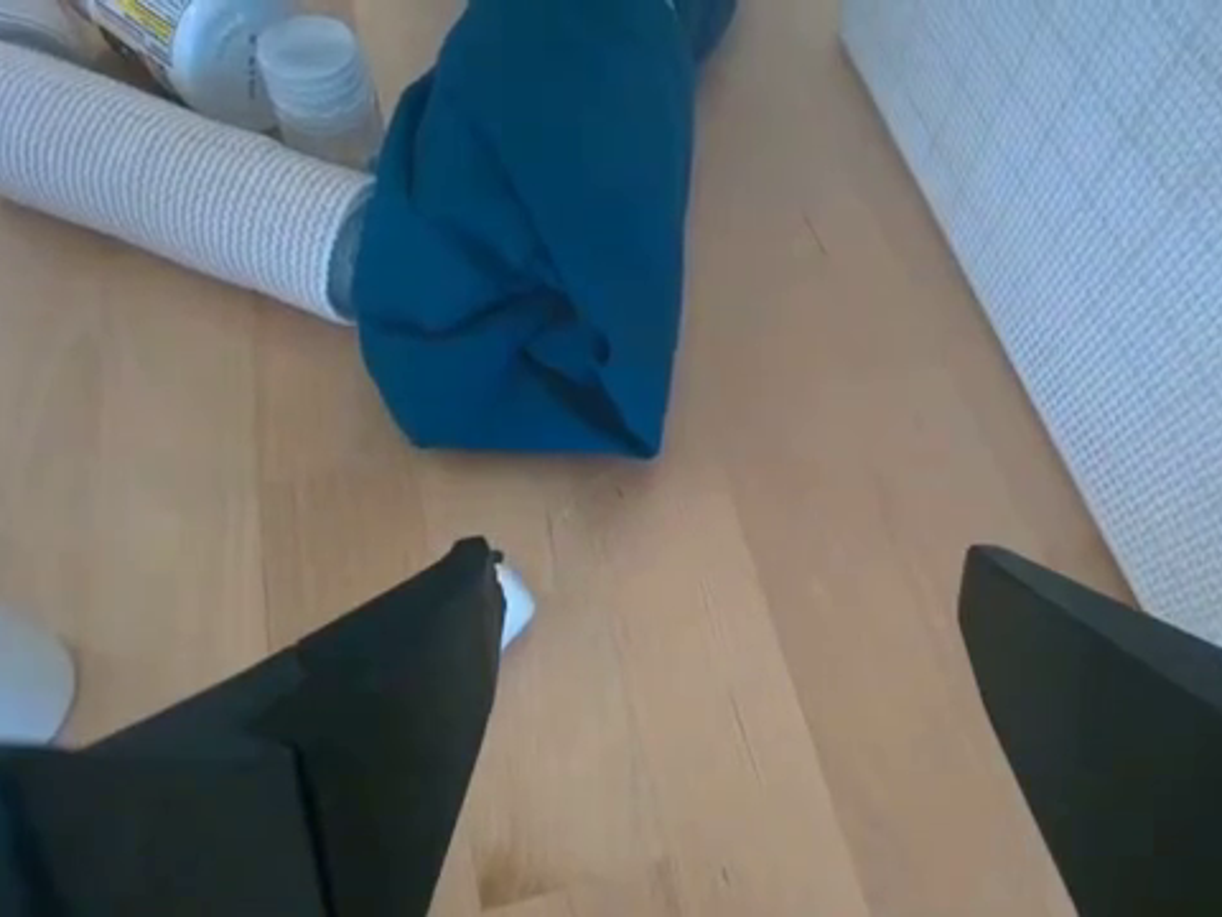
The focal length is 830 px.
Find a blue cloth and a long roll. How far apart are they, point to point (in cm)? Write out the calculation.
Blue cloth: pixel (525, 215), depth ≈ 21.6 cm
Long roll: pixel (72, 143), depth ≈ 25.2 cm
Gap in the image plane ≈ 15.0 cm
Depth gap = 25.2 - 21.6 = 3.6 cm
Distance = √(gap in the image plane² + depth gap²) = √(15.0² + 3.6²) = 15.4 cm
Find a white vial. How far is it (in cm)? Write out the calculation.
Pixel: (311, 62)
Edges: (275, 109), (369, 80)
Size in pixels = √((369 - 275)² + (109 - 80)²) = 98 px
True size ≈ 3.1 cm
Depth = focal length × true size / size in pixels = 830 × 3.1 / 98 = 26.3 cm
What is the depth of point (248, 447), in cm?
25.3
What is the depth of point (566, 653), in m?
0.233
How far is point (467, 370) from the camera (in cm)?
23.2
